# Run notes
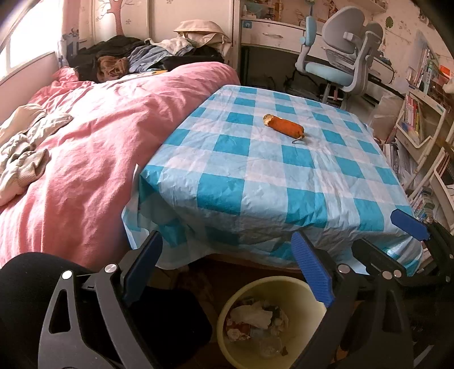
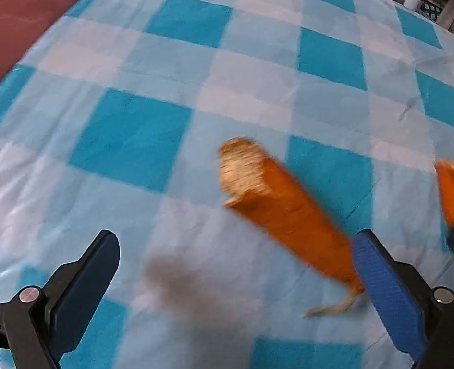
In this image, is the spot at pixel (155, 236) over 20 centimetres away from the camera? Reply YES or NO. NO
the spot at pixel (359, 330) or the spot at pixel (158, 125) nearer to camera spot at pixel (359, 330)
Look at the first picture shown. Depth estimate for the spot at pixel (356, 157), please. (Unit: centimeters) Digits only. 29.0
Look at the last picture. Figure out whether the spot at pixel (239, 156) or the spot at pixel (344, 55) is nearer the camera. spot at pixel (239, 156)
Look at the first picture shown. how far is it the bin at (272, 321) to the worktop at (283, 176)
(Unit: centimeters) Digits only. 43.7
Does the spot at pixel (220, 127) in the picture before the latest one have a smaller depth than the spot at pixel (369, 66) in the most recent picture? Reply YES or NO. NO
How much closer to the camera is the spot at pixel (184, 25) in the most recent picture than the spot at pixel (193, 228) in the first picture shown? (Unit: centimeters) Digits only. 8.7
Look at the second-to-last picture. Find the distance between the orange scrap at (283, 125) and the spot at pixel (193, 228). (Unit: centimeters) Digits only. 25.6
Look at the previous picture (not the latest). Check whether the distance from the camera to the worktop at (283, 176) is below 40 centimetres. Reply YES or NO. YES
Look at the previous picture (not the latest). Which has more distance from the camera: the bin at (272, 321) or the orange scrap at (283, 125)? bin
